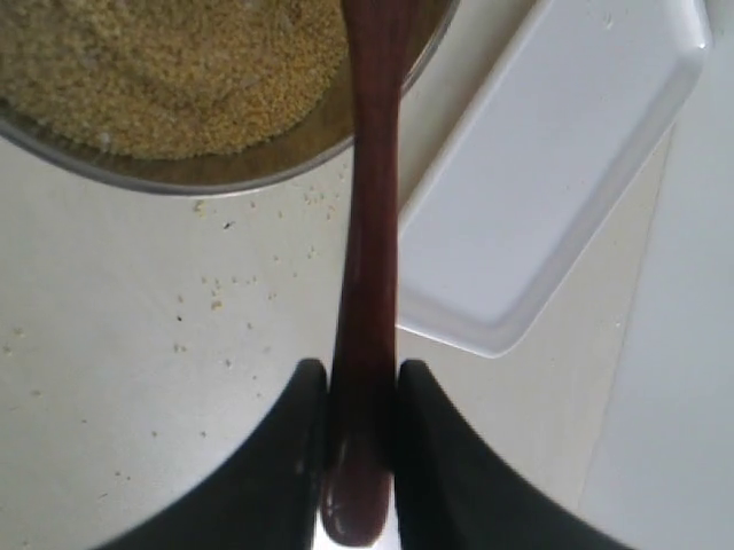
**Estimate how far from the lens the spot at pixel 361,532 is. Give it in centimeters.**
It's roughly 10.5 cm from the lens.

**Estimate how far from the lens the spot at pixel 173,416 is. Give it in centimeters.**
It's roughly 25.1 cm from the lens.

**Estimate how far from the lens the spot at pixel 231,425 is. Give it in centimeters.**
It's roughly 27.7 cm from the lens.

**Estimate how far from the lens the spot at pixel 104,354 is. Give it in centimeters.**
It's roughly 21.4 cm from the lens.

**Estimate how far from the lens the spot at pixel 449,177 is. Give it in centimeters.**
It's roughly 28.8 cm from the lens.

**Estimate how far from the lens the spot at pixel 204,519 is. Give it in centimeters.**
It's roughly 6.4 cm from the lens.

